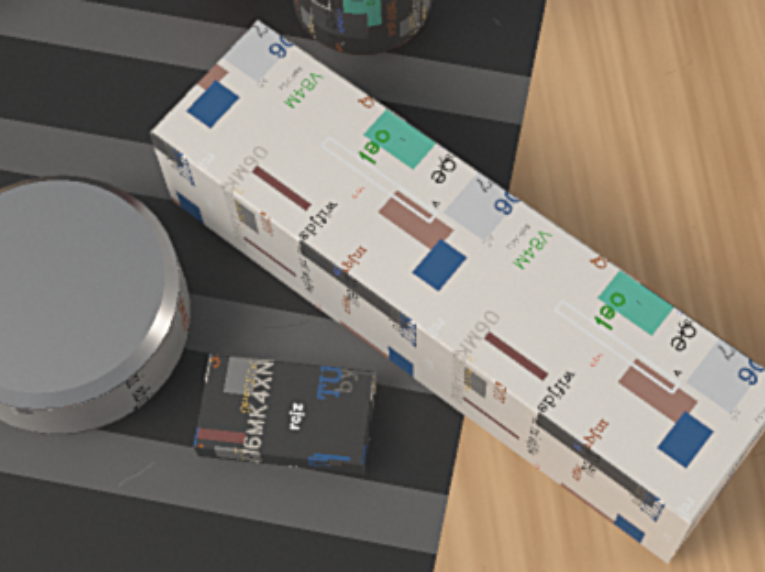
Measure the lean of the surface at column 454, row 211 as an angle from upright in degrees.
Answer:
90
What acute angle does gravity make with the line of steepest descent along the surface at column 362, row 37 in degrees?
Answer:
0
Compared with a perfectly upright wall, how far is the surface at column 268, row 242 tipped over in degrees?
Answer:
0
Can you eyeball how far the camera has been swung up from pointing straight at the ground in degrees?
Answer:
23
